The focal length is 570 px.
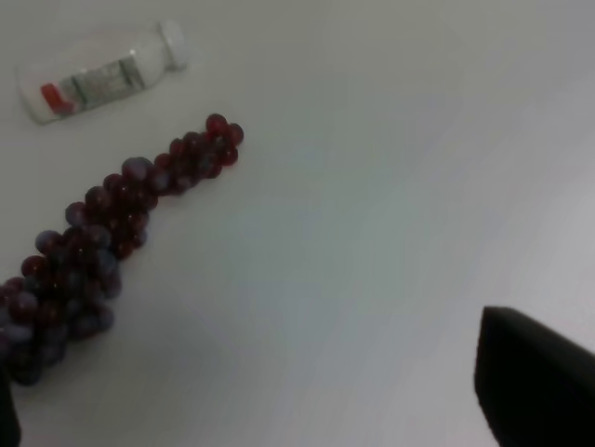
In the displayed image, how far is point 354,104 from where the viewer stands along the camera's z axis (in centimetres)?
51.9

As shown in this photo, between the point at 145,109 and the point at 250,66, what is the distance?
10.7 centimetres

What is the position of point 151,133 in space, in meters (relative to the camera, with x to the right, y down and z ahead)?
(-0.136, -0.091, 0.512)

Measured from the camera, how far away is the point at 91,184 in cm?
48.8

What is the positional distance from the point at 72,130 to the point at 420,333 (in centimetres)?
35.1

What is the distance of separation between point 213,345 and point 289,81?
26.1 centimetres

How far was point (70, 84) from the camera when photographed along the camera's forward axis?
1.633ft

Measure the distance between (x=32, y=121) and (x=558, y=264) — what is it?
466 mm

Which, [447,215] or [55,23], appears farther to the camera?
[55,23]

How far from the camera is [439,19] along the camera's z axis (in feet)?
1.860

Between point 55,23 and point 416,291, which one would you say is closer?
point 416,291

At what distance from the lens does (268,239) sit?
1.492 feet

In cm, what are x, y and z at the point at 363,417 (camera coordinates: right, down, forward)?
(4.1, 12.2, 38.6)

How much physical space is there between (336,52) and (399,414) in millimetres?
341

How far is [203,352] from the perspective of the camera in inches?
16.21

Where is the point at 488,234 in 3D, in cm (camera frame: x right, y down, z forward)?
(14.5, -0.1, 45.0)

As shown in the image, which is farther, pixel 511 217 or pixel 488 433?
pixel 511 217

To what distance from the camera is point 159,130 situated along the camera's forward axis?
514 mm

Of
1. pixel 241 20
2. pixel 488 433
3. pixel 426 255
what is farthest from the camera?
pixel 241 20

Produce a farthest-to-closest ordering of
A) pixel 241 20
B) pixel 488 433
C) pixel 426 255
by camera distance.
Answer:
pixel 241 20
pixel 426 255
pixel 488 433

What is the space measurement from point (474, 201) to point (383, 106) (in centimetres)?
12.3

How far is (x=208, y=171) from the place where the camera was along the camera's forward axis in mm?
470

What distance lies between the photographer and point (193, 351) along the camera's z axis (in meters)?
0.412
